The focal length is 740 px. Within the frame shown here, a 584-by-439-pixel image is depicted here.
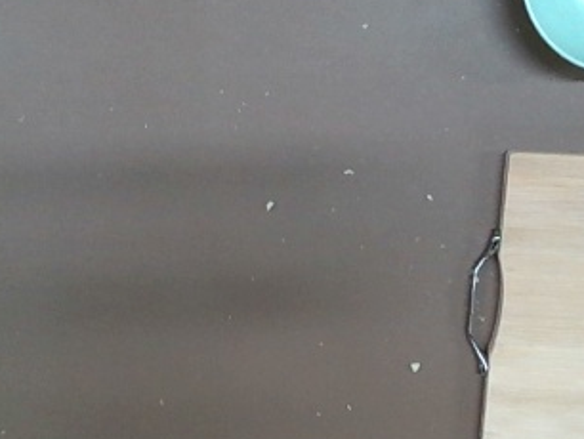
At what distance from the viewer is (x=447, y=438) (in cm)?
58.7

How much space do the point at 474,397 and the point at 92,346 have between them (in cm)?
31.1

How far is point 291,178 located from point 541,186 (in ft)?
0.605

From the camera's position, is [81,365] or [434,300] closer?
[434,300]

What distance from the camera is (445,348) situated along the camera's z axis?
0.573 m

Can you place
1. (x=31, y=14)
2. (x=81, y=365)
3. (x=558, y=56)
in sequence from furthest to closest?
(x=81, y=365) → (x=31, y=14) → (x=558, y=56)

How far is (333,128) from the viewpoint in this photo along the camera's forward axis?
55.0cm

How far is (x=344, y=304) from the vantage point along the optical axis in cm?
57.6

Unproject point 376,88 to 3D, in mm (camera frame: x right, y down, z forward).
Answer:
(63, -96, 540)

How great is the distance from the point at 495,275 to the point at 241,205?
20.1 cm

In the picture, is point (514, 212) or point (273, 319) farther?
point (273, 319)

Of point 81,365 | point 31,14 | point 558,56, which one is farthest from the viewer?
point 81,365

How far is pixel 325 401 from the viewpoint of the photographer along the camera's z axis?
59.4cm

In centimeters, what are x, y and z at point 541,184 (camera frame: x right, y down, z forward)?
(18.1, -2.6, 52.8)

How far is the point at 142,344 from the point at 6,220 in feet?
0.479

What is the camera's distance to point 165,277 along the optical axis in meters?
0.590

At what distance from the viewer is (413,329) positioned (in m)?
0.573

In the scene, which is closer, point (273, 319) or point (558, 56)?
point (558, 56)

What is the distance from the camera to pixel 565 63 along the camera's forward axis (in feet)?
1.707

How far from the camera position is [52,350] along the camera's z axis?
61.6 centimetres

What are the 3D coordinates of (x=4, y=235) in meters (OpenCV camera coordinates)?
(-0.229, 0.013, 0.601)

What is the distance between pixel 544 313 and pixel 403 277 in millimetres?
110

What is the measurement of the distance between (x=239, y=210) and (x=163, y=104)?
9.9cm
